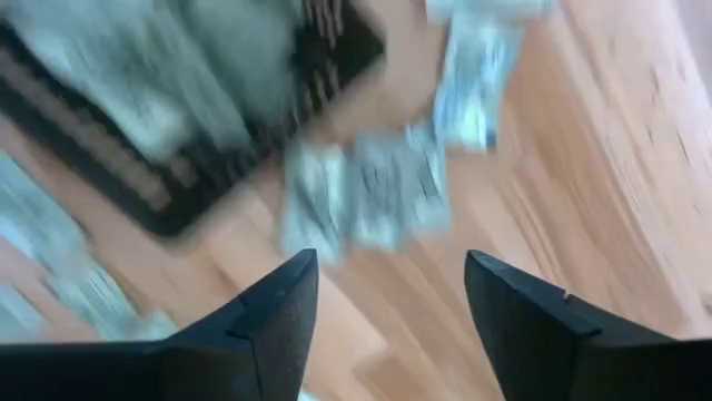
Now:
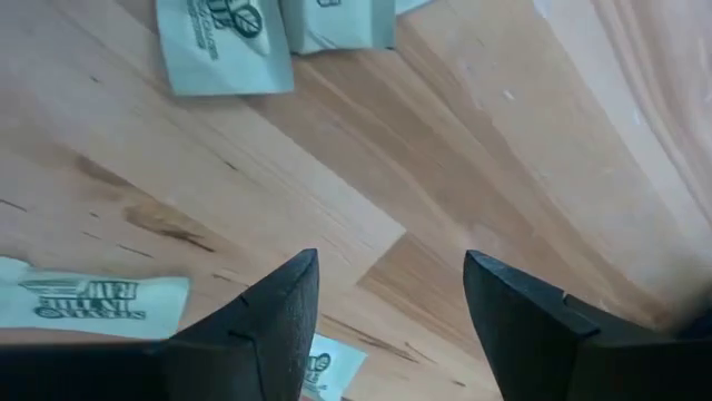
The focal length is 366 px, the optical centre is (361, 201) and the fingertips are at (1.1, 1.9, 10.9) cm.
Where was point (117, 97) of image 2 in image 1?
[251, 245]
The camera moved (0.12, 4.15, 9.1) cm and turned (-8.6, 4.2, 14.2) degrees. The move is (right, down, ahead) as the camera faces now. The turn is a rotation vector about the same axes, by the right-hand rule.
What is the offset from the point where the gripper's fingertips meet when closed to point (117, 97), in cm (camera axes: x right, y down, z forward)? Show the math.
Match in image 1: (251, 245)
Lens distortion: small
With the camera's turn undone = (251, 245) rotated by (8.6, -4.2, -14.2) degrees = (231, 220)
Disparity in y = 220 - 97 = 123 px
Pixels from centre = 220 - 201 = 19 px
Depth = (focal length × move down - pixels from centre × move ahead) / disparity = (366 × 4.15 - 19 × 9.1) / 123 = (1518.9 - 172.9) / 123 = 1346 / 123 = 10.9 cm
Right of the camera ≈ -7.4 cm
Down from the camera ≈ -3.2 cm
Offset = (right, down, depth) - fingertips = (-7.4, -3.2, 10.9) - (1.1, 1.9, 10.9) = (-8.5, -5.1, 0.0) cm
Between the fingers? no
